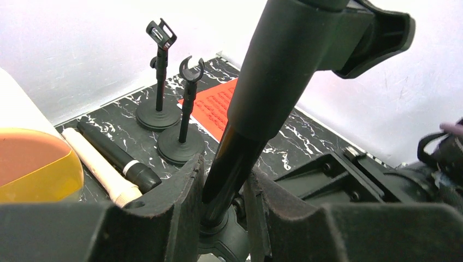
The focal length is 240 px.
Input: If a curtain were drawn across the photo starting from the right edge, would the long cream microphone at (123, 191) be hidden before the centre is?
[1] no
[2] yes
Output: 1
Input: Which edge of the photo, right or left, is the long cream microphone at (123, 191) farther from?
[1] right
[2] left
Output: 1
Input: For the black microphone at (138, 174) to be deleted by the crop, which half of the frame should be trimmed off, right or left?
[1] left
[2] right
Output: 1
